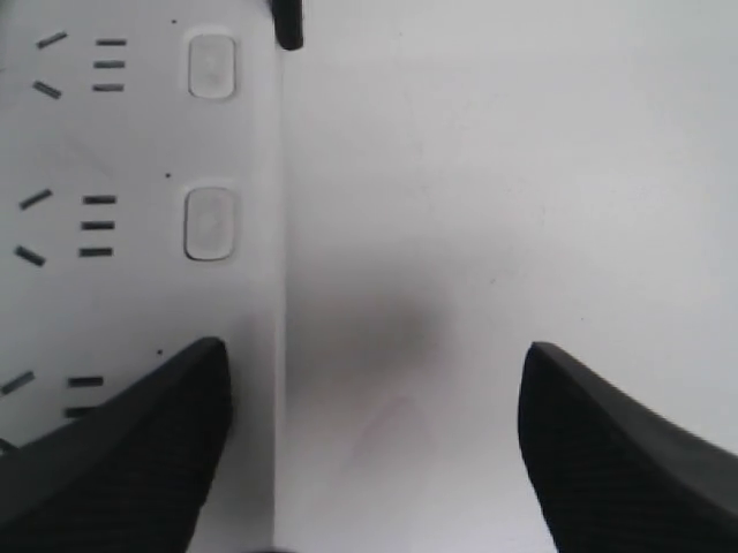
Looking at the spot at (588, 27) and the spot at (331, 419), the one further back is the spot at (588, 27).
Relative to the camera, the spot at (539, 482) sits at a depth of 110 mm.
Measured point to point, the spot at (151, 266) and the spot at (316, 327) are 46 mm apart.
